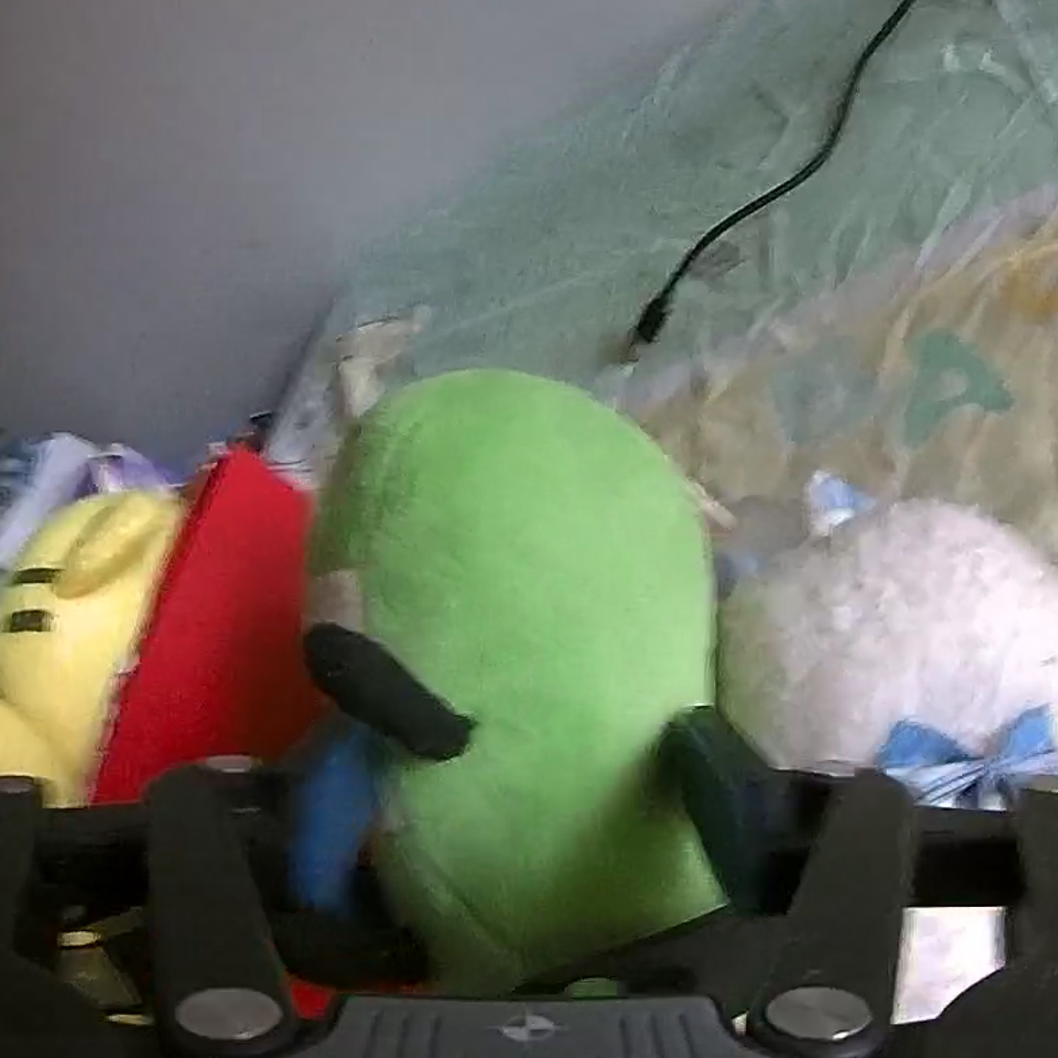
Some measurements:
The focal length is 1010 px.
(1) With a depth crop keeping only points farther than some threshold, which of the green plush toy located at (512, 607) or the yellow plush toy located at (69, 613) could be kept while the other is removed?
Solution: The yellow plush toy
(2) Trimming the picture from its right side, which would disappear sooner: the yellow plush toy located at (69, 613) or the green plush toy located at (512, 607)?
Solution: The green plush toy
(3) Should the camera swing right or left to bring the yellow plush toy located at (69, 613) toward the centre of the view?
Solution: Left
